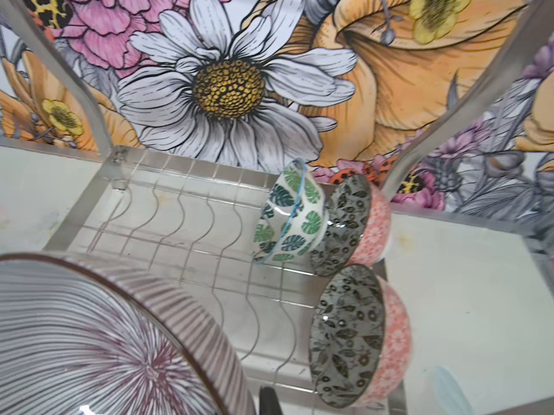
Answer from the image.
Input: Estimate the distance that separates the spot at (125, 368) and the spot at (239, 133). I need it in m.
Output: 0.396 m
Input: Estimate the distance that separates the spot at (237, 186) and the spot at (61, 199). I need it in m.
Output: 0.265 m
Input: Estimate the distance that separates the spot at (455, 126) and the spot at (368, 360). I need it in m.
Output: 0.215 m
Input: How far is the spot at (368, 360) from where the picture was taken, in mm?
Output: 274 mm
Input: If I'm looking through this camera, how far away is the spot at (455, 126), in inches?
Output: 11.2 in
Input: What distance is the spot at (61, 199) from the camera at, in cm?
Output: 40.3 cm
